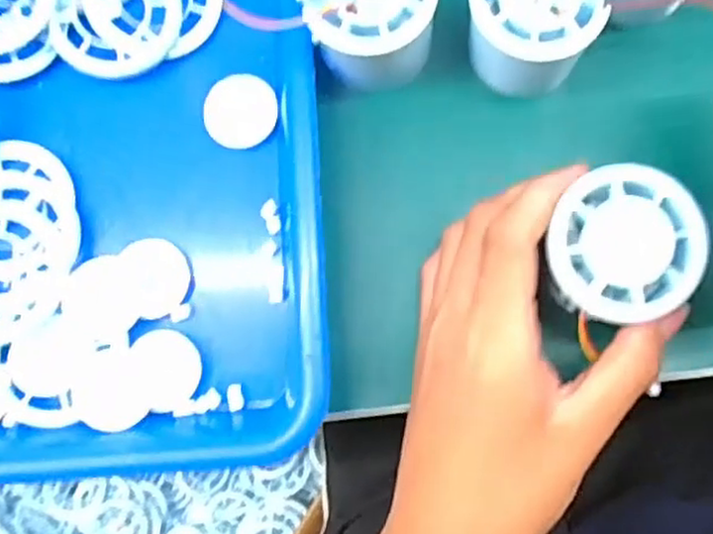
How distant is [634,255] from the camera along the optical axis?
9.69 inches

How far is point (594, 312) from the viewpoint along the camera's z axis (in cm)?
24.6

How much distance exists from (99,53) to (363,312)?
6.40 inches

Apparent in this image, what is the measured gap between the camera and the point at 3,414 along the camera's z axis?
310 millimetres

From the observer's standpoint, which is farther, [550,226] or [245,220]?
[245,220]

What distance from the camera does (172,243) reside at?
1.020ft

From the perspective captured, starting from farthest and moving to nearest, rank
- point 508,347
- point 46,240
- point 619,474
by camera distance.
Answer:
point 619,474, point 46,240, point 508,347

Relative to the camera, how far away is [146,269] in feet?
1.007

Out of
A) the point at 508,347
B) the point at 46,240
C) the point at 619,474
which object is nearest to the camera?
the point at 508,347

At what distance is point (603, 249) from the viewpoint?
248 mm

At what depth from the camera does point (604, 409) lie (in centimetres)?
24.5

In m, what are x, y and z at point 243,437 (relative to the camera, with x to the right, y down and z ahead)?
(-0.047, 0.072, 0.307)

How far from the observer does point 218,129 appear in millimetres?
312

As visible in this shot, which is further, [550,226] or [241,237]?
[241,237]

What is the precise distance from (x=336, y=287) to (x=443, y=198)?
0.228 ft

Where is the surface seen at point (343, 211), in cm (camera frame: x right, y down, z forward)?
(-0.6, -2.6, 32.1)

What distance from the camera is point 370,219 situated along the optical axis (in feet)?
1.066

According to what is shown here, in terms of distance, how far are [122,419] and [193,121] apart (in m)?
0.131

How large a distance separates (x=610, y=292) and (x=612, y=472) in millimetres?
249

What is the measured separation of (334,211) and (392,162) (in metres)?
0.038

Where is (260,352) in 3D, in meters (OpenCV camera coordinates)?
(-0.040, 0.036, 0.308)

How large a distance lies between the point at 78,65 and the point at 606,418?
26.3 cm

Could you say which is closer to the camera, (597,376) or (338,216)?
(597,376)
